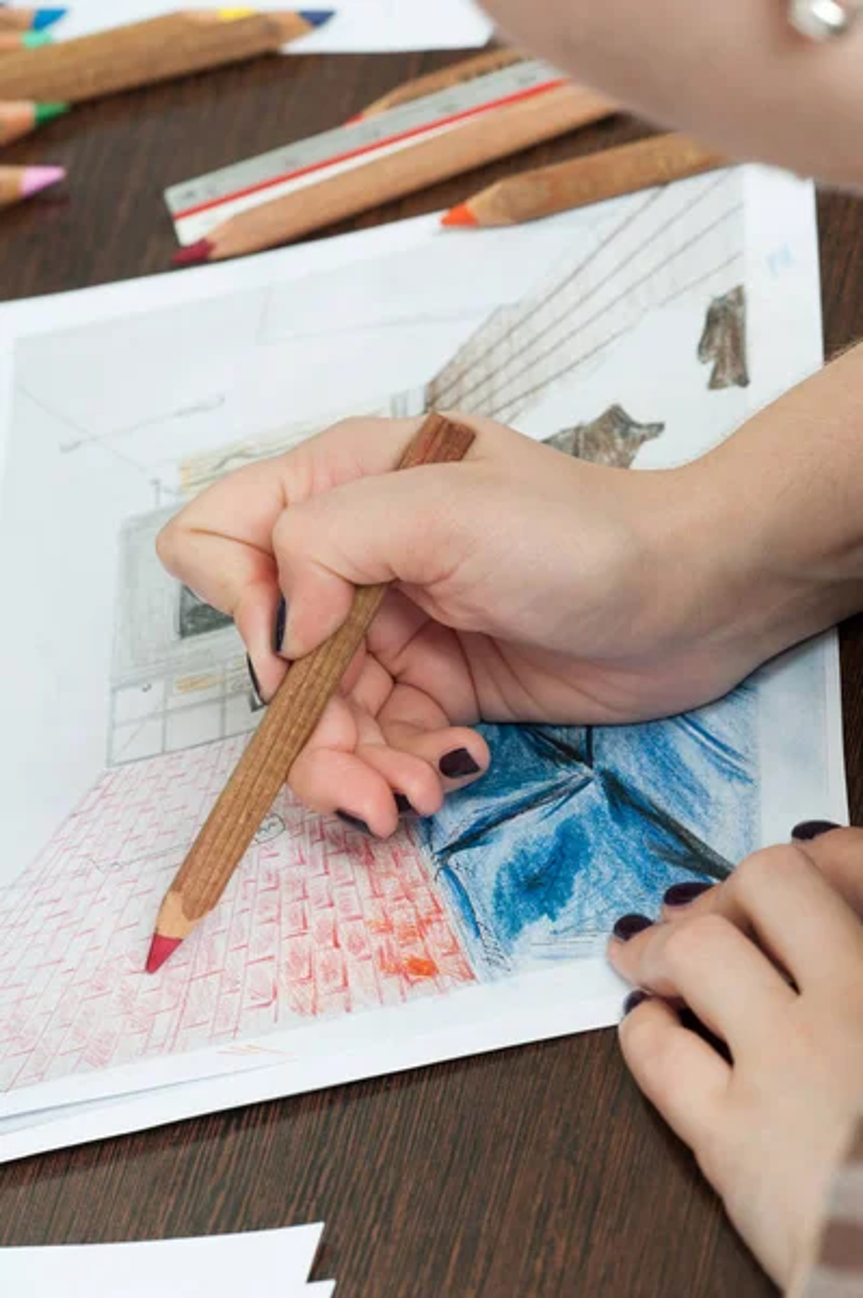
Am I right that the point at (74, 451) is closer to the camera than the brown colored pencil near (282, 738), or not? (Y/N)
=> N
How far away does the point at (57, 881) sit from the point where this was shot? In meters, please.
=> I'd say 0.587 meters.
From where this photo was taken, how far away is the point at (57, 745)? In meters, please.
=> Around 0.624 meters.
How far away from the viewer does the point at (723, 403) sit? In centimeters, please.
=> That's 66.1 centimeters.
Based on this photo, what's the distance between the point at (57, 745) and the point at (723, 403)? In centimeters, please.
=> Around 21.5 centimeters, point to point.
